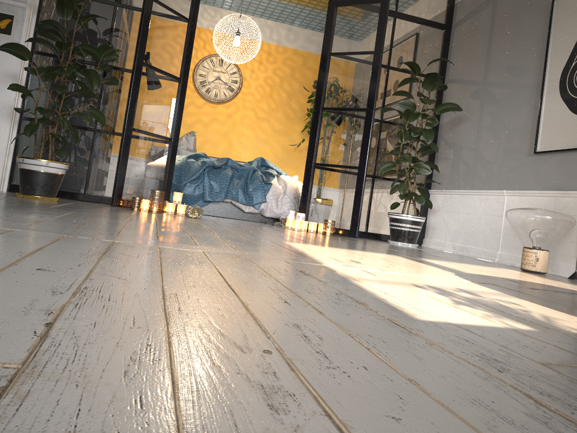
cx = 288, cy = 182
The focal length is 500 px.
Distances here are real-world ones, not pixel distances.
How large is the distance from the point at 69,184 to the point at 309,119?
13.7 ft

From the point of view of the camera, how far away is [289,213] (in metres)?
4.84

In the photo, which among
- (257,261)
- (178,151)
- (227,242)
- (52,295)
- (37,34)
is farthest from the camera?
(178,151)

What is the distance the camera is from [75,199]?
4358 millimetres

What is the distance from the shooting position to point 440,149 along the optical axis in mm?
5212

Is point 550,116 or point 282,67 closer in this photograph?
point 550,116

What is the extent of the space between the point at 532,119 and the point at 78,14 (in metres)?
3.69

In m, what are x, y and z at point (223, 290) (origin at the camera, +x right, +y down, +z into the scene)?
(-0.15, 0.24, 1.12)

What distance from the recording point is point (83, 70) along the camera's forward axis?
395 cm

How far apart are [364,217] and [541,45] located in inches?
87.1

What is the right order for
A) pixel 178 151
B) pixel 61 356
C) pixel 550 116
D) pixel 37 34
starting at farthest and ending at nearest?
pixel 178 151
pixel 37 34
pixel 550 116
pixel 61 356

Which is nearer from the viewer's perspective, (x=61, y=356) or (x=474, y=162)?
(x=61, y=356)

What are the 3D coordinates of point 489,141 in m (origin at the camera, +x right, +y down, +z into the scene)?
(1.80, -0.37, 4.46)

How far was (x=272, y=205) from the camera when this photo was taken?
518 centimetres

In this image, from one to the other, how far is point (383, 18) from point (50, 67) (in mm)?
2931

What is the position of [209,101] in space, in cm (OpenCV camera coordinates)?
(-115, -118, 732)

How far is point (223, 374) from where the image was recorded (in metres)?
0.59

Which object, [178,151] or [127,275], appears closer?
[127,275]

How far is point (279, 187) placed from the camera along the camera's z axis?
532 centimetres

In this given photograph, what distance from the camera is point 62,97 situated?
3807 mm

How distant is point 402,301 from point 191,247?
900 millimetres

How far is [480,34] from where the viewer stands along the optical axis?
484cm

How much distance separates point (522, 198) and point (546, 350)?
328cm
